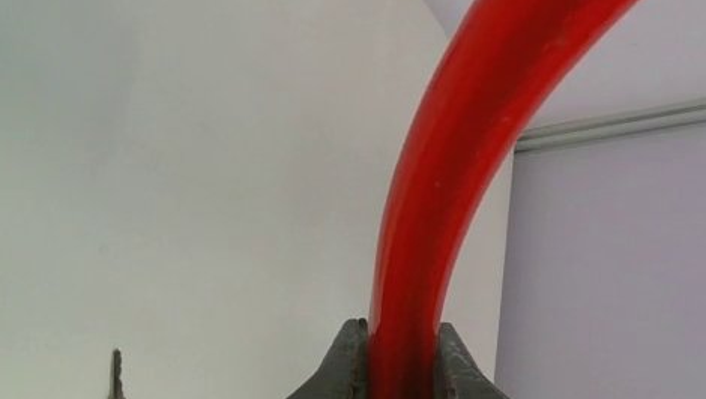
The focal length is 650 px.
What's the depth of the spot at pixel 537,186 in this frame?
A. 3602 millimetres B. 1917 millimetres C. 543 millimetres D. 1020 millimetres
D
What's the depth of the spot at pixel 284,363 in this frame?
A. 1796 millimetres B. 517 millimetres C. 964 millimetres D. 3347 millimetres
B
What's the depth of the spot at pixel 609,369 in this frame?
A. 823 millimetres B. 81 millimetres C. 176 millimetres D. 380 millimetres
A
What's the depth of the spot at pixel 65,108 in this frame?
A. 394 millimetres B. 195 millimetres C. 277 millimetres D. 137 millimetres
A
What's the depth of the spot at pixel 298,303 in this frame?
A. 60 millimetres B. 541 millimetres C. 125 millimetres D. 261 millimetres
B
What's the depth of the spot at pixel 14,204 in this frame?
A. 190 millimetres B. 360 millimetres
B
